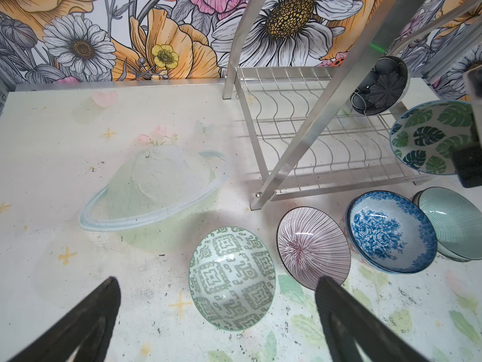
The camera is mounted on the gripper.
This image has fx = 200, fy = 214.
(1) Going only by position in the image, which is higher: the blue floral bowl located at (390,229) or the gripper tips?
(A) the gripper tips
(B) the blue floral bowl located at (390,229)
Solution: (B) the blue floral bowl located at (390,229)
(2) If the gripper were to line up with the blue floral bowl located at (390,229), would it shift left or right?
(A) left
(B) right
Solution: (B) right
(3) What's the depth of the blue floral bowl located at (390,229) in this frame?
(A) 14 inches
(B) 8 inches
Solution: (A) 14 inches
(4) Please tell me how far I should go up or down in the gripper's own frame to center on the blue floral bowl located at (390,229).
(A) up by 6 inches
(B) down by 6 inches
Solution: (B) down by 6 inches
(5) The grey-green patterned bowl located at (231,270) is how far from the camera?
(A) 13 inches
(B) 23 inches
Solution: (A) 13 inches
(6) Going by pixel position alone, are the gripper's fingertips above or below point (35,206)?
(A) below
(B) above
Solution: (A) below
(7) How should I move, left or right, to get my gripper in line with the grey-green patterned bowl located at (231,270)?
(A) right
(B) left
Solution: (A) right
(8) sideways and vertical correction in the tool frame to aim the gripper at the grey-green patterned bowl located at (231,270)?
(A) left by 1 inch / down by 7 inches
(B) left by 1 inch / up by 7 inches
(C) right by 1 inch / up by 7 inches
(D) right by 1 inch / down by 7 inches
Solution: (D) right by 1 inch / down by 7 inches
